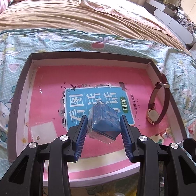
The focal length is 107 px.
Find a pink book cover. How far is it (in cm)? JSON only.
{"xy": [89, 76], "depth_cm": 22.3}
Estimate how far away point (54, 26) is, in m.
0.315
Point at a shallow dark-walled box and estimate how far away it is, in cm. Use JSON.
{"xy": [21, 79], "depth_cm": 14.6}
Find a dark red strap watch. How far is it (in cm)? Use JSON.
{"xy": [157, 103], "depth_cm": 22.8}
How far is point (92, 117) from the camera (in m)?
0.111
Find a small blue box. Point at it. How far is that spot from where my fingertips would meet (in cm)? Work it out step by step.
Where the fingertips would meet: at (102, 120), depth ~ 13.1 cm
Small blue box: at (104, 122), depth ~ 9.9 cm
Forward = object depth - fingertip depth = 9.9 - 13.1 = -3.2 cm
Right of the fingertips ~ 0.2 cm
Down from the fingertips ~ -0.6 cm
Distance = sqrt(forward**2 + right**2 + down**2) = sqrt((-3.2)**2 + 0.2**2 + (-0.6)**2) = 3.3 cm
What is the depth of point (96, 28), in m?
0.363
